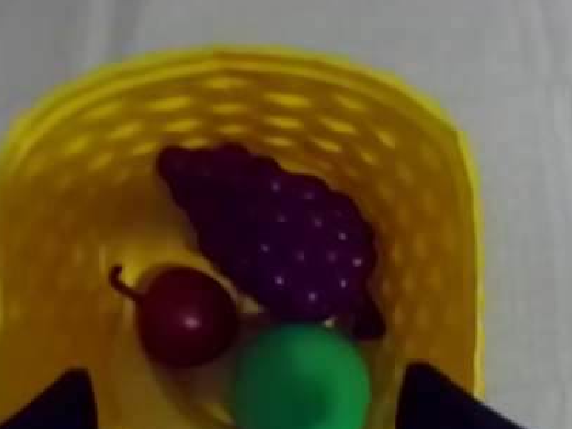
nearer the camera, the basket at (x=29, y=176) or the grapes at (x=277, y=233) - the basket
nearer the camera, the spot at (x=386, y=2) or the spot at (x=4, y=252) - the spot at (x=4, y=252)
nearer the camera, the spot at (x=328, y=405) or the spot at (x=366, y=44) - the spot at (x=328, y=405)
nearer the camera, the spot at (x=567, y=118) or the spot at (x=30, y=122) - the spot at (x=30, y=122)
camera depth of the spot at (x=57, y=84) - 324 millimeters
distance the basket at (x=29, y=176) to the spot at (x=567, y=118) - 307 millimeters
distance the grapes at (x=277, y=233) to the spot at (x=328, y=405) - 83 millimeters
